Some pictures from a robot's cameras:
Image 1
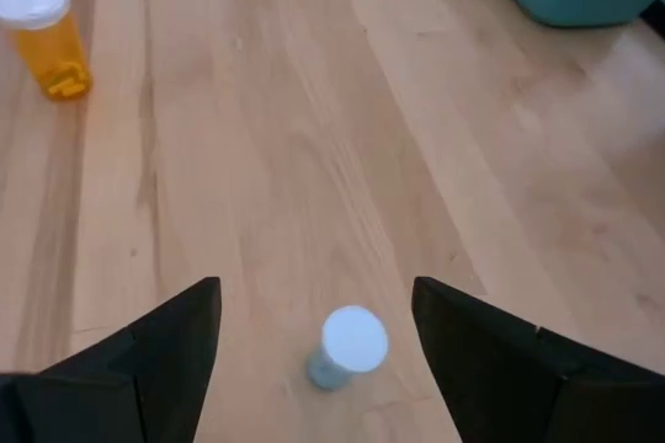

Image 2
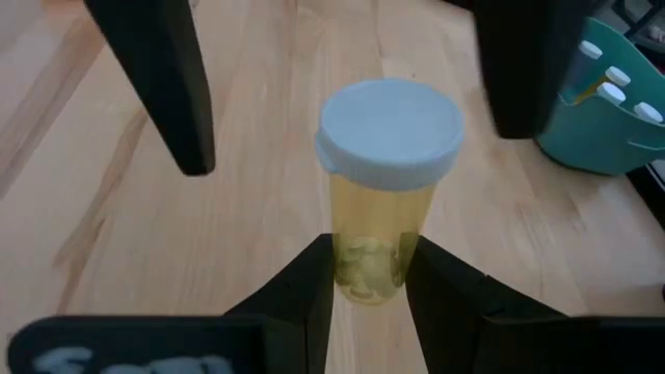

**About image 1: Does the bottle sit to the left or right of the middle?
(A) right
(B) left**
(B)

